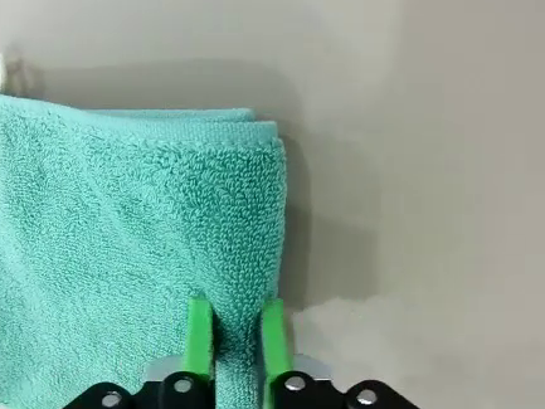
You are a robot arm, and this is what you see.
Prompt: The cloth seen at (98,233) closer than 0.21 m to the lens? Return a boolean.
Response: true

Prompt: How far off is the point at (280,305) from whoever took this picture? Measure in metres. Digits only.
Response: 0.140

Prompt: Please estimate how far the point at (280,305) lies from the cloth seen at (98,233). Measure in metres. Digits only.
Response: 0.068

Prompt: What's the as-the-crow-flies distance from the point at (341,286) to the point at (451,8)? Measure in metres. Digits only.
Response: 0.098

